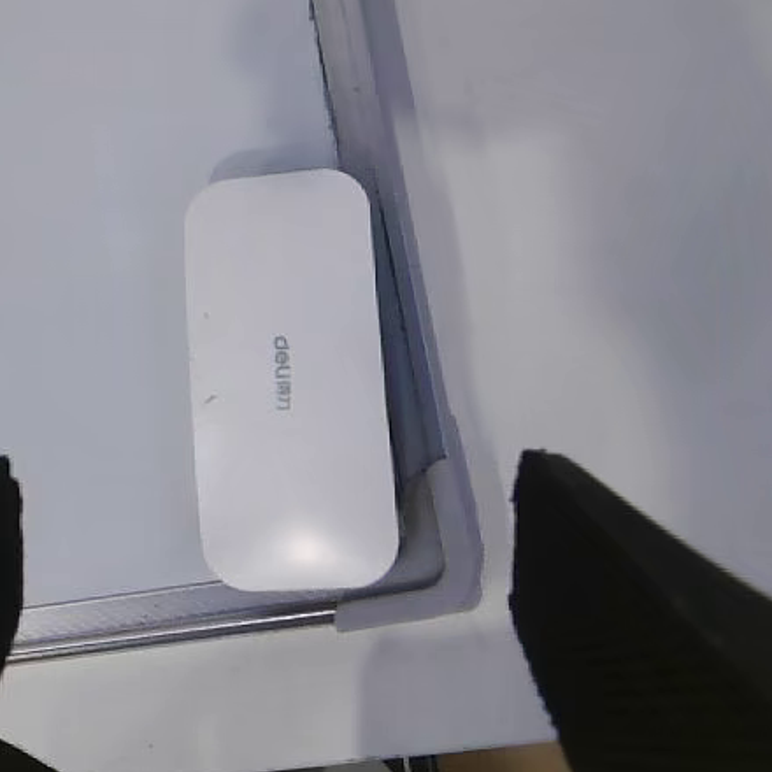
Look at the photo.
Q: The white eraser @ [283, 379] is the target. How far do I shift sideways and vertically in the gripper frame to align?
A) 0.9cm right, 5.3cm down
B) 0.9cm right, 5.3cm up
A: A)
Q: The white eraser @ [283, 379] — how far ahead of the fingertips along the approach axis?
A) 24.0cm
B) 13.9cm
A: B)
